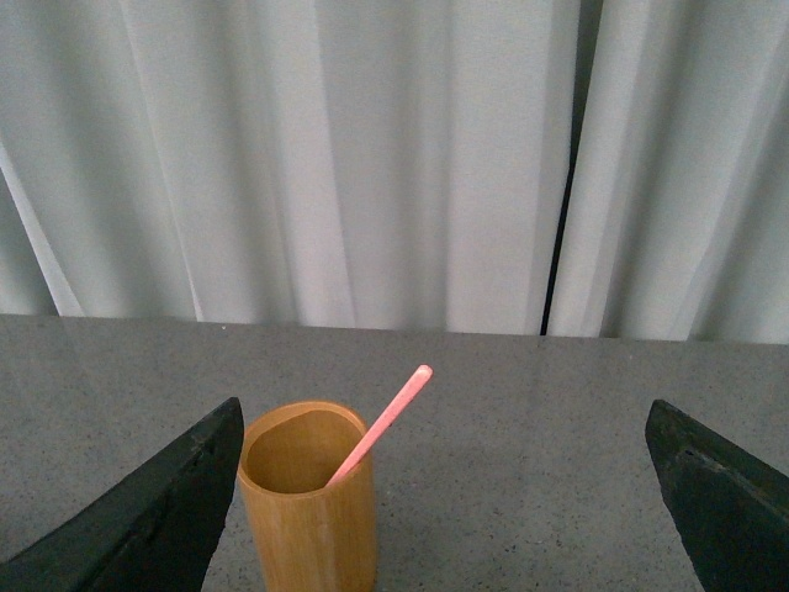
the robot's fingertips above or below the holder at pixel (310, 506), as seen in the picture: above
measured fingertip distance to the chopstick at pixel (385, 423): 16.1 cm
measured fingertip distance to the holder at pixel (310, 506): 19.5 cm
